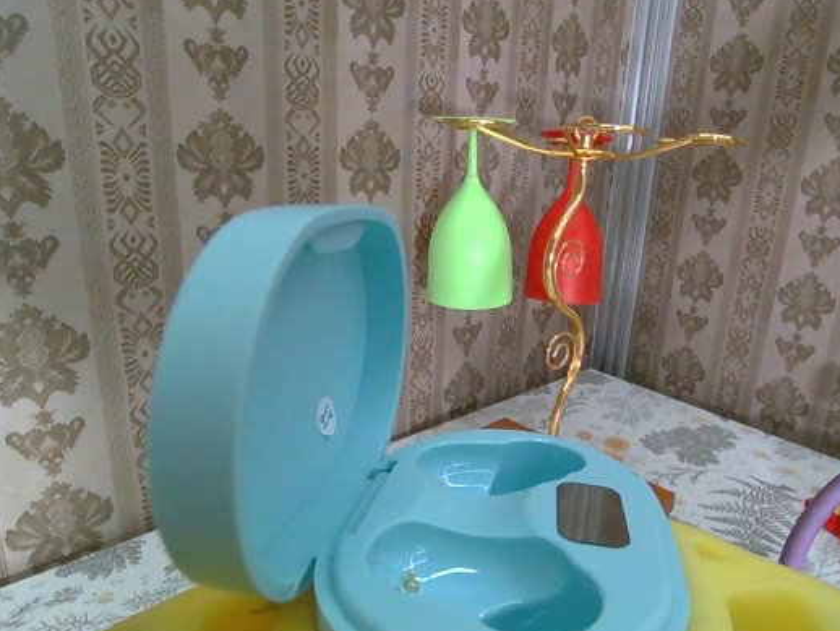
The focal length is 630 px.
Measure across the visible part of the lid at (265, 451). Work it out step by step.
Actual size: about 3.7 cm
Endpoints: (242, 591), (306, 207)
Size in the image = sqrt((306 - 242)^2 + (591 - 207)^2) = 389 px
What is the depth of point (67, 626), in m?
0.412
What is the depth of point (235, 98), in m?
0.489
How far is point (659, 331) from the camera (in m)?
0.919
